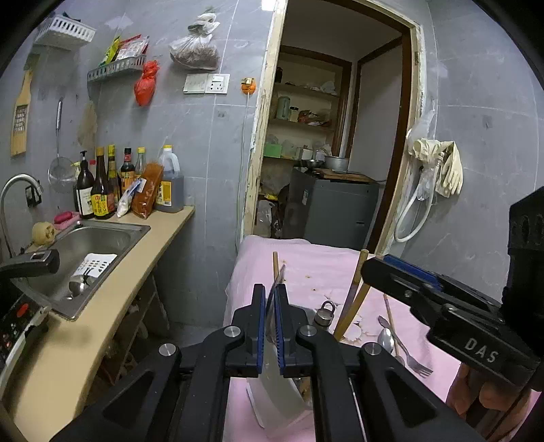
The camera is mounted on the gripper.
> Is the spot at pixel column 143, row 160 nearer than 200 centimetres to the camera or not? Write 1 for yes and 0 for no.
1
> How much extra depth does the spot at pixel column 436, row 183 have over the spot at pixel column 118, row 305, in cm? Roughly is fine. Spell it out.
Thirty-four centimetres.
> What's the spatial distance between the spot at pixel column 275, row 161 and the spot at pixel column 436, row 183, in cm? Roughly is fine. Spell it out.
One hundred fifty-seven centimetres.
